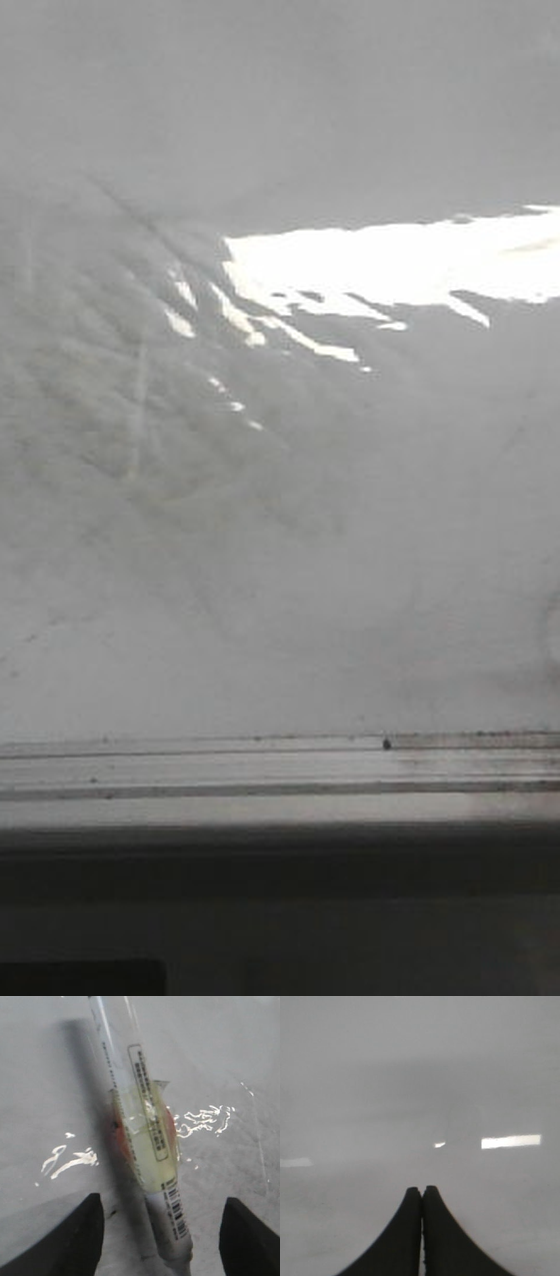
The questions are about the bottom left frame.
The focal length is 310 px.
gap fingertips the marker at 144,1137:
3.2 cm.
